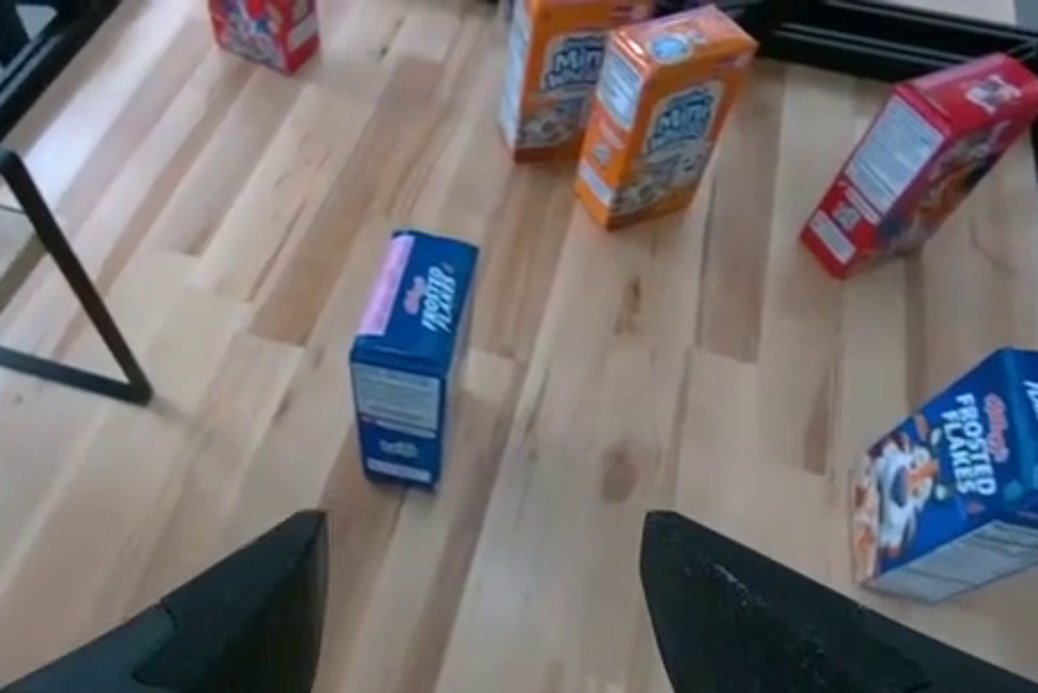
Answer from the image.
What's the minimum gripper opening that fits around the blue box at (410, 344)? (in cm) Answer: 4.3 centimeters
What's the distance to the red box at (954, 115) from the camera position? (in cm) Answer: 38.5 centimeters
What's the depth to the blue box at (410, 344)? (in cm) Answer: 30.1 centimeters
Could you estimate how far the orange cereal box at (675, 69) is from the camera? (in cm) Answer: 40.5 centimeters
